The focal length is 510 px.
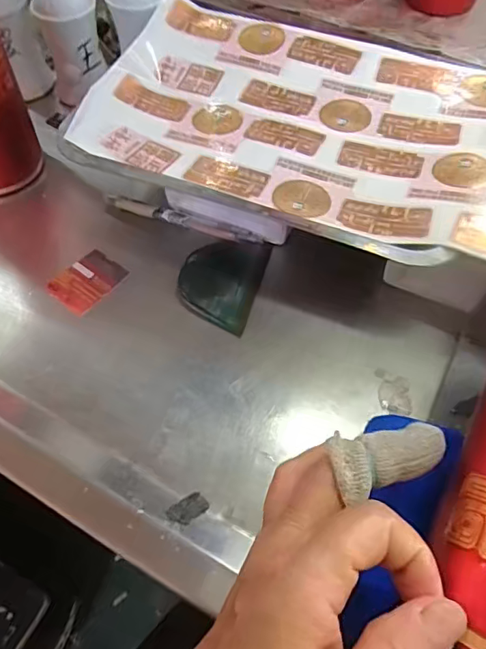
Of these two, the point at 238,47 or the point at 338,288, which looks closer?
the point at 338,288

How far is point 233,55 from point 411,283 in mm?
257

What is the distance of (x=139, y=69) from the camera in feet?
1.393

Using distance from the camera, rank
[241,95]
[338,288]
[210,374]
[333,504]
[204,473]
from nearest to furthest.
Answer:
1. [333,504]
2. [204,473]
3. [210,374]
4. [338,288]
5. [241,95]

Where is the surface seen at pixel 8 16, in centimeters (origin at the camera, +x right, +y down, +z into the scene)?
(-21.0, -27.7, 45.4)

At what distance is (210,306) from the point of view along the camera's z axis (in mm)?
361

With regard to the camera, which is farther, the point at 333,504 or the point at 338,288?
the point at 338,288

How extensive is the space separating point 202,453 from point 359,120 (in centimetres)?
28.2

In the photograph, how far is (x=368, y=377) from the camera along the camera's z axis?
336mm

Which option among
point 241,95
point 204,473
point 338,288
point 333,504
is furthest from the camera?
point 241,95

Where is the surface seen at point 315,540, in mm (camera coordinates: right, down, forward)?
(26, 78, 184)

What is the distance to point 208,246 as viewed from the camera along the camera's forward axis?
39.5 cm

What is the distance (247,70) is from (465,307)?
270 millimetres

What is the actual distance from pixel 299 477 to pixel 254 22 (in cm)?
41.1

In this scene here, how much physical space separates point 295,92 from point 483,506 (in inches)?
13.78

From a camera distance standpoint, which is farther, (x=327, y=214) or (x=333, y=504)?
(x=327, y=214)

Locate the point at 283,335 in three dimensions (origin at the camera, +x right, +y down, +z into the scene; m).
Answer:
(0.029, 0.008, 0.358)

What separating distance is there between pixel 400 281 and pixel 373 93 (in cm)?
16.6

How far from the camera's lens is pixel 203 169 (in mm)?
377

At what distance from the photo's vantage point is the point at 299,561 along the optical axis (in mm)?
177

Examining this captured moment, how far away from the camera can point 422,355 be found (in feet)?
1.126

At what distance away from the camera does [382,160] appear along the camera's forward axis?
0.375 metres

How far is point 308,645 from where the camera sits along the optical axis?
16.5 centimetres
